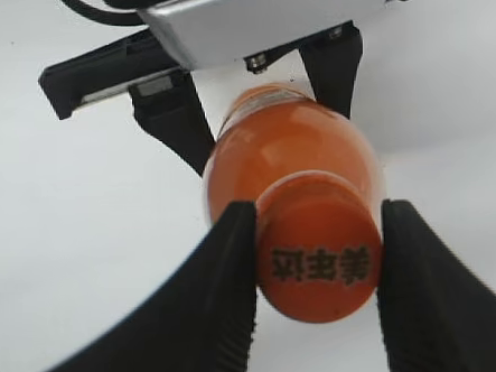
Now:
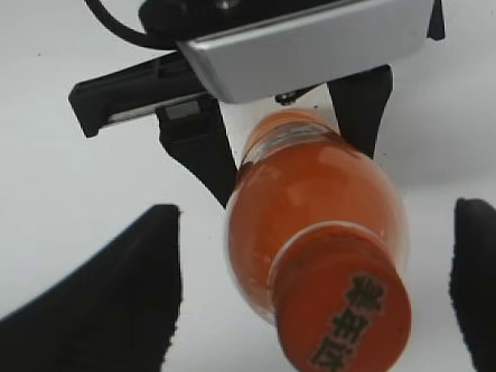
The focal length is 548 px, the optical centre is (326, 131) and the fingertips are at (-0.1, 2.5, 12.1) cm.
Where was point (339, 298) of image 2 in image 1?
[312, 236]
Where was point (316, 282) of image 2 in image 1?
[288, 224]
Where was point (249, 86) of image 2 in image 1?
[214, 50]
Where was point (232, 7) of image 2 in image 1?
out of view
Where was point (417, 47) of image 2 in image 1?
[382, 6]
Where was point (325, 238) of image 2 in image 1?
[298, 186]
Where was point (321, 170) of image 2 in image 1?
[294, 128]
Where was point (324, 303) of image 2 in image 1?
[297, 242]
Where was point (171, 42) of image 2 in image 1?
[134, 13]
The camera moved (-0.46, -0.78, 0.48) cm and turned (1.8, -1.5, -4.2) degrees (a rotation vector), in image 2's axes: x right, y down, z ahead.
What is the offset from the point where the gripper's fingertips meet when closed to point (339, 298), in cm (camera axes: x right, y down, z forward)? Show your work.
In image 1: (312, 236)
Lens distortion: small
Without the rotation = (312, 236) rotated by (-1.8, 1.5, 4.2) degrees = (318, 253)
Shift in y = 253 - 298 = -45 px
Pixels from centre = 253 - 131 = 122 px
Depth = (focal length * move down - pixels from centre * move ahead) / shift = (548 * (-0.78) - 122 * 0.48) / (-45) = (-427.44 - 58.56) / (-45) = -486 / (-45) = 10.8 cm
Right of the camera = (x - centre x) * depth / focal length = (339 - 326) * 10.8 / 548 = 0.3 cm
Down from the camera = (y - centre y) * depth / focal length = (298 - 131) * 10.8 / 548 = 3.3 cm
Offset = (right, down, depth) - fingertips = (0.3, 3.3, 10.8) - (-0.1, 2.5, 12.1) = (0.4, 0.8, -1.3) cm
If I closed now, would that point be between the fingertips? yes
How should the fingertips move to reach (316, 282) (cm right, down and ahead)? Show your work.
In image 1: (288, 224)
Lens distortion: small
Without the rotation = (288, 224) rotated by (-1.8, 1.5, 4.2) degrees = (295, 239)
Shift in y = 239 - 282 = -43 px
Pixels from centre = 239 - 131 = 108 px
Depth = (focal length * move down - pixels from centre * move ahead) / shift = (548 * (-0.78) - 108 * 0.48) / (-43) = (-427.44 - 51.84) / (-43) = -479.28 / (-43) = 11.1 cm
Right of the camera = (x - centre x) * depth / focal length = (316 - 326) * 11.1 / 548 = -0.2 cm
Down from the camera = (y - centre y) * depth / focal length = (282 - 131) * 11.1 / 548 = 3.1 cm
Offset = (right, down, depth) - fingertips = (-0.2, 3.1, 11.1) - (-0.1, 2.5, 12.1) = (-0.1, 0.6, -1.0) cm
If I closed now, would that point be between the fingertips? yes
